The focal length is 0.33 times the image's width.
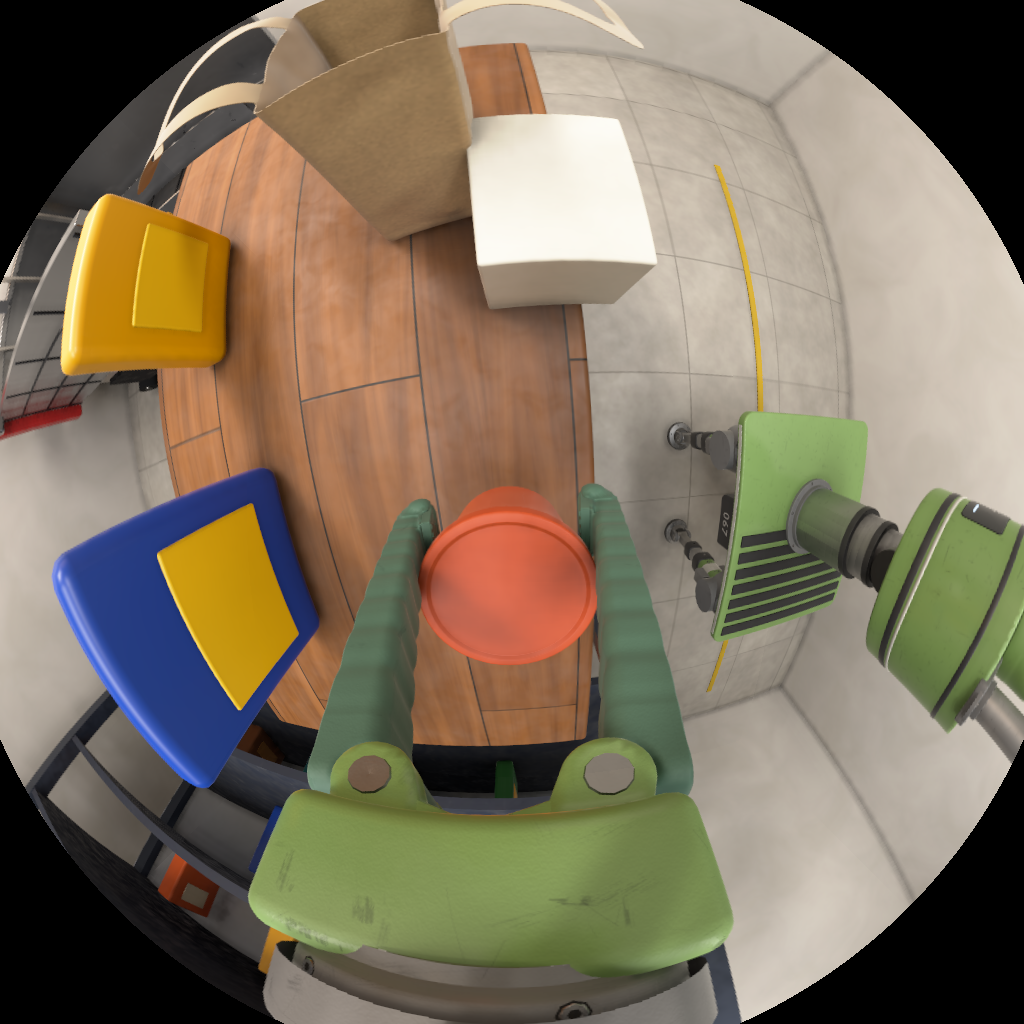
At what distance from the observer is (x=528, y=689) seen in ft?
1.365

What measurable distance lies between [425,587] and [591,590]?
0.084 meters

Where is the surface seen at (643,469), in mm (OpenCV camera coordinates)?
(457, -148, 1107)

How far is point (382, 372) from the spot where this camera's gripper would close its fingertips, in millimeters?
196

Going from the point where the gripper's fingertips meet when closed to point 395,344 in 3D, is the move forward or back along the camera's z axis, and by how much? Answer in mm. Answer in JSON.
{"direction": "forward", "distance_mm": 51}

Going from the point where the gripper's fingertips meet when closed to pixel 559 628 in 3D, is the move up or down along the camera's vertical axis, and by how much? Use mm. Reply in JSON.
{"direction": "down", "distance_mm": 57}

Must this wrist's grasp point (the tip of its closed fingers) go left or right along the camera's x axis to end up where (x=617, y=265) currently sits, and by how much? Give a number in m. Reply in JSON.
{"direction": "right", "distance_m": 0.073}

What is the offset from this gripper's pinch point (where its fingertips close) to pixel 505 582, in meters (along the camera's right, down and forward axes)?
(0.000, 0.029, -0.068)

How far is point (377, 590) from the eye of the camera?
126 millimetres

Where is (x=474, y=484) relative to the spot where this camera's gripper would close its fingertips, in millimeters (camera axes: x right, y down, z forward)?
(-34, -33, 94)

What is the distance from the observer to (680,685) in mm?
1452

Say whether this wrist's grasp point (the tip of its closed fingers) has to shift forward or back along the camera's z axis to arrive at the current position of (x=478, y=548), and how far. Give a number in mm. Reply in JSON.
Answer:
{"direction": "back", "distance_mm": 74}

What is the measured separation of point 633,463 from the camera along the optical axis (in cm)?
110.1

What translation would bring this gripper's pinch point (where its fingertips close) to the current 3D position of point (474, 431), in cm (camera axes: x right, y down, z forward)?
(-3.3, -8.2, 7.8)

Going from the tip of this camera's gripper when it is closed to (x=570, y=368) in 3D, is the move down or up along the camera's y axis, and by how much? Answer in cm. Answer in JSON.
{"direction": "up", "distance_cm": 14.0}

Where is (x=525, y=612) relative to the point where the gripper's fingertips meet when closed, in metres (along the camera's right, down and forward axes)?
(0.010, 0.047, -0.062)

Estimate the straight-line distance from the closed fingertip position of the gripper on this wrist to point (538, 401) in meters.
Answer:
0.132

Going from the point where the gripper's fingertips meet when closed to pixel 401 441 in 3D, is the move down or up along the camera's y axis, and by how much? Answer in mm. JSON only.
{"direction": "up", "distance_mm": 75}

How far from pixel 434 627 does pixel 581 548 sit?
89 mm

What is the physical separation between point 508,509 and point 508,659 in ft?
0.292
